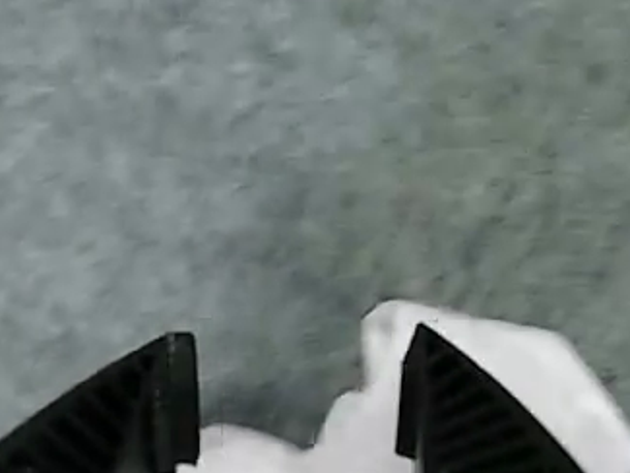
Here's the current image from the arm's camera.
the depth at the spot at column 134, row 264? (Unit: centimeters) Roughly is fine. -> Around 16 cm.
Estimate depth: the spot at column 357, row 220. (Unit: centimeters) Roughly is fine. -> Its depth is about 17 cm.
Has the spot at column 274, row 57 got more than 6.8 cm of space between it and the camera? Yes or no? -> Yes
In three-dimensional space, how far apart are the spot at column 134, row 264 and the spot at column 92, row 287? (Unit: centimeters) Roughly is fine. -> I get 1 cm.
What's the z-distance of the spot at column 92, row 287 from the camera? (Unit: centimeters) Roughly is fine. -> It's about 16 cm away.
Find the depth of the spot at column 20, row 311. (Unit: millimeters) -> Estimated at 157 mm.
